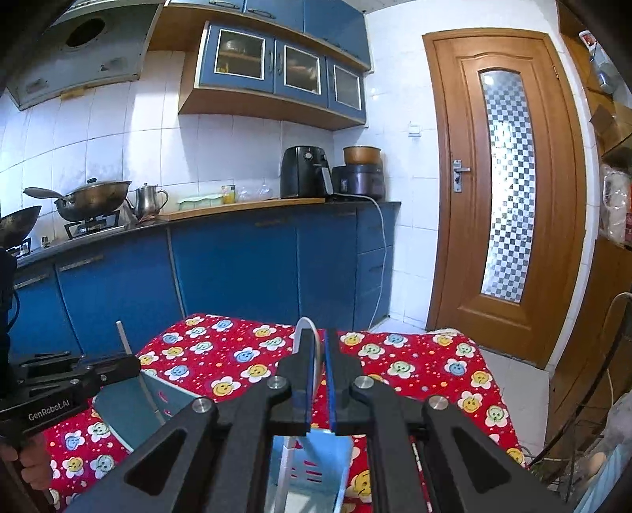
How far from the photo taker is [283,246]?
88.7 centimetres

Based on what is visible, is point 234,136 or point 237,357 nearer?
point 237,357

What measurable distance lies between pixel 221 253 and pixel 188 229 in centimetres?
13.7

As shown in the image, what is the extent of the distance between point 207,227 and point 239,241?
12.1cm

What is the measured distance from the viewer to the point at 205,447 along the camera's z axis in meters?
0.050

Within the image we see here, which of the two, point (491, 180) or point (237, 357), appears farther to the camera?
point (491, 180)

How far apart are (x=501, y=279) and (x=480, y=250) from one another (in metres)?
0.207

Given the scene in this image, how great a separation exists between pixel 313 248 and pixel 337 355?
2.983 ft

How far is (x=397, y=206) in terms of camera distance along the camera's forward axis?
1388 millimetres

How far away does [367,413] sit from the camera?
7.0 centimetres

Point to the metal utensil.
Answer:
(123, 337)

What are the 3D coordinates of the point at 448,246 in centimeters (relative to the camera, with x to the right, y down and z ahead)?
(73.7, -15.8, 121.5)

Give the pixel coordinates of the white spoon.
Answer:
(318,352)

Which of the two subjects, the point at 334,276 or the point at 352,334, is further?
the point at 334,276

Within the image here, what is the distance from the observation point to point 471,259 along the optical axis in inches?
44.63

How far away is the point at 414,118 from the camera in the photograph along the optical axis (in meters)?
1.130

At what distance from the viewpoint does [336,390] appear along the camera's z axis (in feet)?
0.255

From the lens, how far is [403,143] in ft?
4.047

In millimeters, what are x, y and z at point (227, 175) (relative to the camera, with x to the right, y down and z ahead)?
(-468, -522, 1139)
